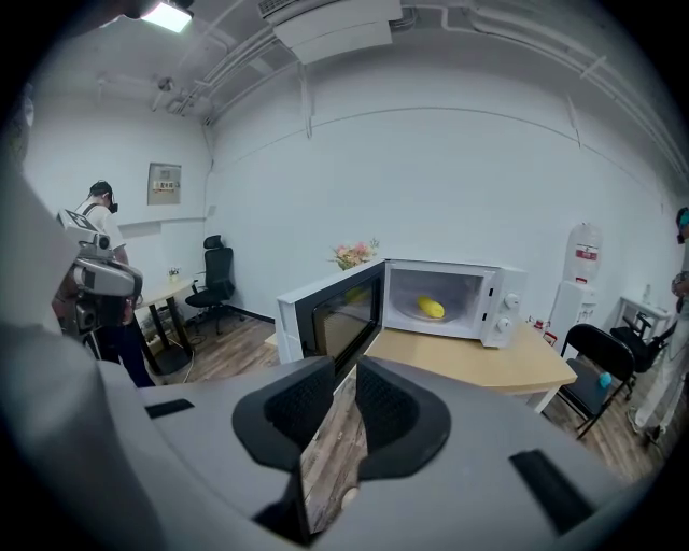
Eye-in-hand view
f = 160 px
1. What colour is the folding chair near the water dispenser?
The folding chair is black.
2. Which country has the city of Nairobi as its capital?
Kenya
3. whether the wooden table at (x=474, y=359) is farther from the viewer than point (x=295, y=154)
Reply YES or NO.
NO
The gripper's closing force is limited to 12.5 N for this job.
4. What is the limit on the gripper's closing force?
12.5 N
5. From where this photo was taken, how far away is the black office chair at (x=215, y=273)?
6.0 feet
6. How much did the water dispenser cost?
The photo can't tell me what the water dispenser cost.
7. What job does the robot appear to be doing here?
It seems to be putting food into a microwave or taking it out.
